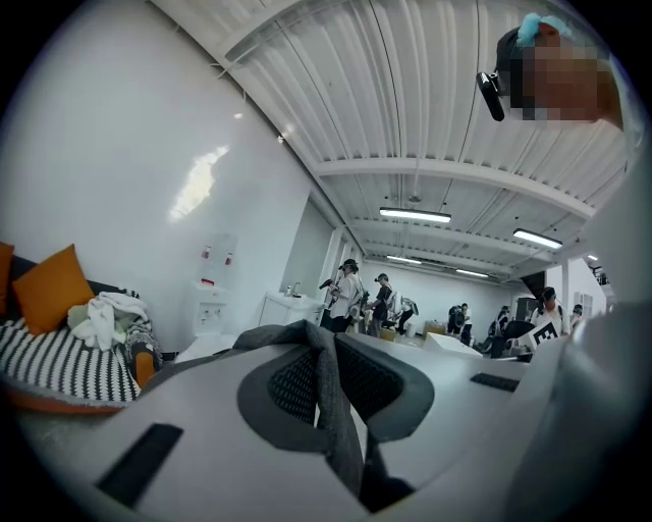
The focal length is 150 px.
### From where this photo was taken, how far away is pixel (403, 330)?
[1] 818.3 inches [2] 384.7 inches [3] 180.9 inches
3

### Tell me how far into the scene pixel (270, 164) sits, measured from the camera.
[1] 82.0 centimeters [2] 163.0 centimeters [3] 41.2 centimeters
2

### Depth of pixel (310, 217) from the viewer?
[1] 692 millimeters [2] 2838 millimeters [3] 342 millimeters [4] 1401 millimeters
2

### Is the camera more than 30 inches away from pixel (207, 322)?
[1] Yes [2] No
1

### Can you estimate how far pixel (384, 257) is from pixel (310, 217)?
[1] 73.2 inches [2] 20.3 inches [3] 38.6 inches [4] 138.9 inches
4

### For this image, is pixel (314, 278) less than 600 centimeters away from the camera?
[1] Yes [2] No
1

